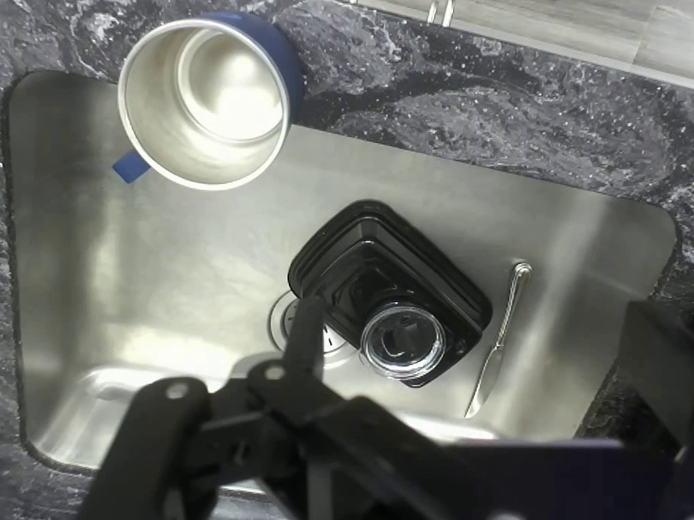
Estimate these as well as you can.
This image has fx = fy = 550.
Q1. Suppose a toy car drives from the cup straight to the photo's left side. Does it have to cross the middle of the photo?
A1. No.

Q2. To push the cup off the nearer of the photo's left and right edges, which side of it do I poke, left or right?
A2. Right.

